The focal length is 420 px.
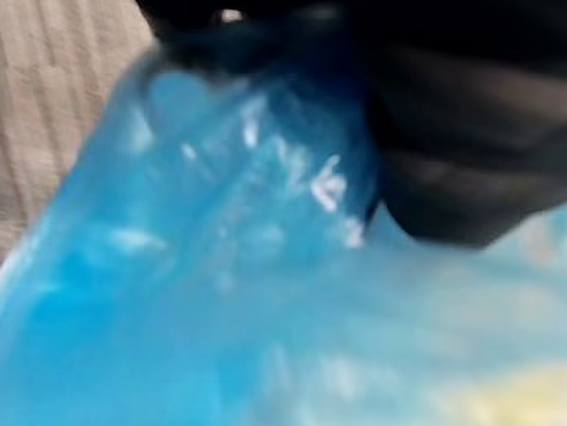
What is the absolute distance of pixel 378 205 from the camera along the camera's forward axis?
77 millimetres

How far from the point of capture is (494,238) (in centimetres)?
8.2

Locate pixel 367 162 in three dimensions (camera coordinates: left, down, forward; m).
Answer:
(-0.018, -0.011, 0.089)

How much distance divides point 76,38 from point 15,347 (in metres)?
0.511

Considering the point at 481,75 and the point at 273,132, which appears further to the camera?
the point at 273,132

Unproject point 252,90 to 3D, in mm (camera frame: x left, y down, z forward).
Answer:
(6, -27, 95)

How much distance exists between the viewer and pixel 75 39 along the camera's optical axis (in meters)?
0.572

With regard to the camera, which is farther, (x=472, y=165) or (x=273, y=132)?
(x=273, y=132)

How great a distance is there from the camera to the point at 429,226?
6.9cm

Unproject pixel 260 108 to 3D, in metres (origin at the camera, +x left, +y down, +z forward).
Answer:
(0.004, -0.021, 0.088)

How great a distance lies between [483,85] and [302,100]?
0.045 m

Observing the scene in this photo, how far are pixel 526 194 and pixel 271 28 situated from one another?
0.087m

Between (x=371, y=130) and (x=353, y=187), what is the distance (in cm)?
3.2

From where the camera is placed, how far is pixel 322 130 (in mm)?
84

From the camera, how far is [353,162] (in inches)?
3.57

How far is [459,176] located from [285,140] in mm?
42

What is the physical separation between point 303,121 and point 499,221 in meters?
0.042

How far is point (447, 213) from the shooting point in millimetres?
61

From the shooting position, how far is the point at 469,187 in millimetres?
55

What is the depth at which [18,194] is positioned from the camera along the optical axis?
1.787ft
